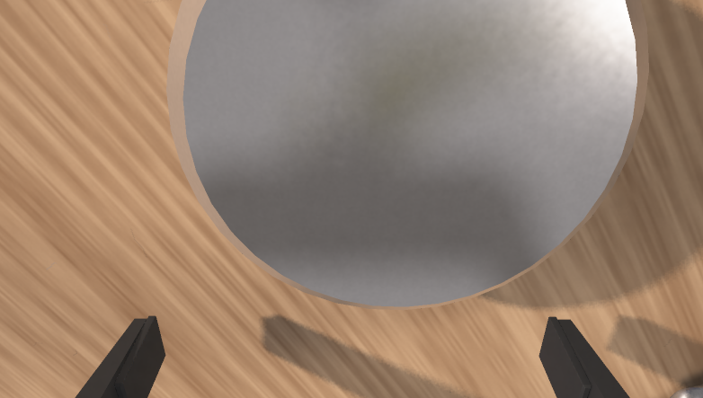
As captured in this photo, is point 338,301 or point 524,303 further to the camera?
point 524,303

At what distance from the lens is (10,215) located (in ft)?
0.433

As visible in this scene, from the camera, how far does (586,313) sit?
0.149 meters

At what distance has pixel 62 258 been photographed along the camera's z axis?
0.453 ft

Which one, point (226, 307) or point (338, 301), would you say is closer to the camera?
point (338, 301)

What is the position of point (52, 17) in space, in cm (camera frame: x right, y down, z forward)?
(-6.7, -4.0, 11.1)

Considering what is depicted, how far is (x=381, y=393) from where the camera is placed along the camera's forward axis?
16.2 cm

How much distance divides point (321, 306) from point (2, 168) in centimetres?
9.1

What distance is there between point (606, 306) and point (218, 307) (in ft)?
0.374

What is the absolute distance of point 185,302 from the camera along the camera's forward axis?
145mm

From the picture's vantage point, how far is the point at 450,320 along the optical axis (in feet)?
0.490

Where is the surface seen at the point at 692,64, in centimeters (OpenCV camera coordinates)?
(7.9, -3.1, 11.7)

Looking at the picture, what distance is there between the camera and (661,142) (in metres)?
0.126

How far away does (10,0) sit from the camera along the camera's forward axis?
109 millimetres

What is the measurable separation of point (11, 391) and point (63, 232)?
0.218 ft

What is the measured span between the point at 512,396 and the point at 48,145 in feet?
0.507

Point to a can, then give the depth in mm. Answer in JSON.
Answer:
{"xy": [404, 125], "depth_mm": 86}
